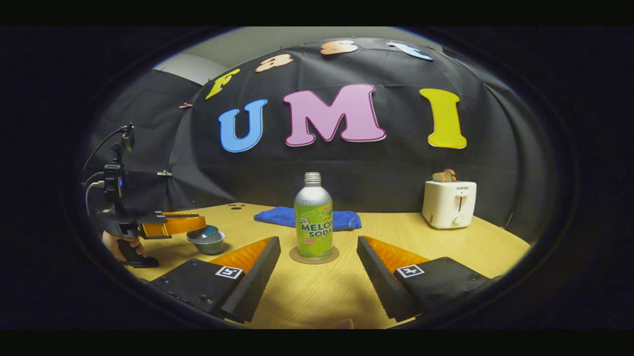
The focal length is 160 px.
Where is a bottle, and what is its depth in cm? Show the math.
Pixel: (313, 222)
Opposite edges: (294, 217), (333, 215)
Apparent size = sqrt((333 - 294)^2 + (217 - 215)^2) = 39 px
Actual size ≈ 6.7 cm
Depth = focal length * actual size / apparent size = 160 * 6.7 / 39 = 27.5 cm
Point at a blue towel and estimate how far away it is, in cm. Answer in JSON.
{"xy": [290, 216], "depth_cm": 51.5}
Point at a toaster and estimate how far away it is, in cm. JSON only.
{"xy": [449, 202], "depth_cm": 31.5}
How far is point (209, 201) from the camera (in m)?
0.757
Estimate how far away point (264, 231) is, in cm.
41.8
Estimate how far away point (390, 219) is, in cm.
48.8
